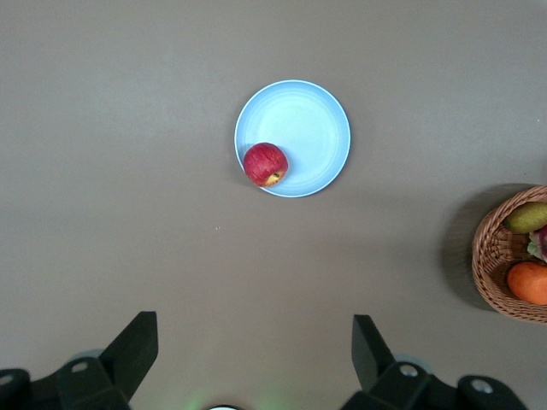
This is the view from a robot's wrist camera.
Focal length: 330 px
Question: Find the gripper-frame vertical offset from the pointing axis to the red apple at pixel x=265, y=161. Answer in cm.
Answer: The gripper's vertical error to the red apple at pixel x=265, y=161, expressed in its own frame, is 10 cm up.

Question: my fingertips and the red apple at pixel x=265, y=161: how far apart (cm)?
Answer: The red apple at pixel x=265, y=161 lies roughly 40 cm from the fingertips.

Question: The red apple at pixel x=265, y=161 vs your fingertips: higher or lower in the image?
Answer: The red apple at pixel x=265, y=161 is higher in the image.

